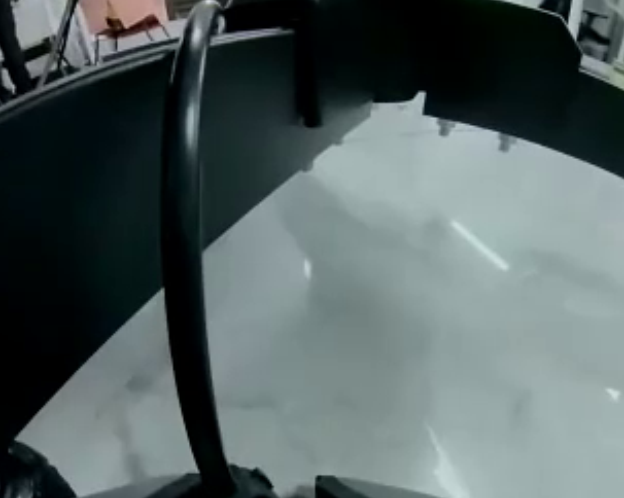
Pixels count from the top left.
Checking the spot at pixel column 507, row 200 against the spot at pixel column 336, row 276, the farther from the camera turns out to be the spot at pixel column 507, row 200.
The range from the camera to the spot at pixel column 309, row 357 is 0.147 metres.
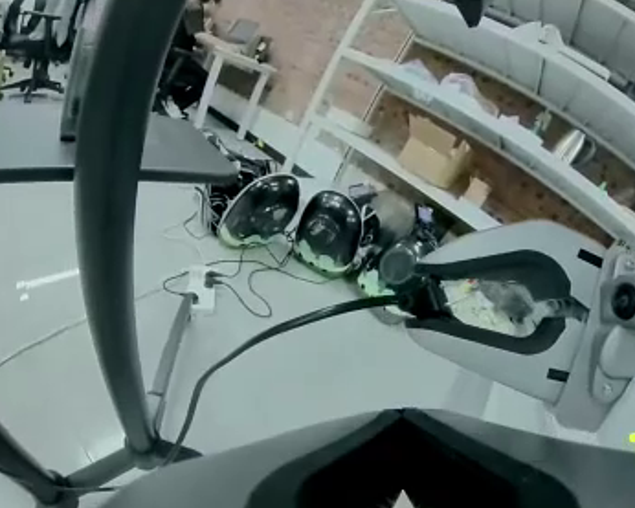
Checking the spot at pixel column 384, row 233 against the spot at pixel column 155, row 285, the farther from the camera turns out to be the spot at pixel column 384, row 233.
The range from the camera to the spot at pixel column 378, row 160 is 1.409 metres.
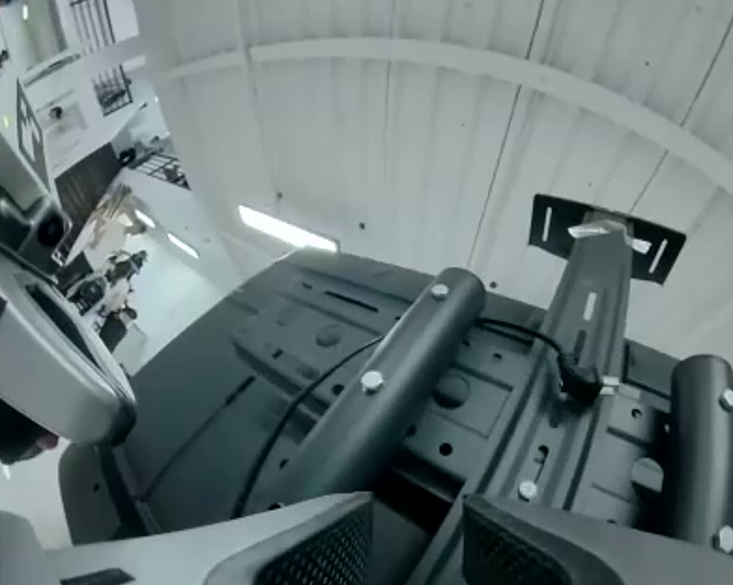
Checking the spot at pixel column 531, row 238 against the spot at pixel column 251, row 255, the farther from the camera turns out to be the spot at pixel column 251, row 255.
The range from the camera to the spot at pixel column 373, row 111 is 1.713 metres.
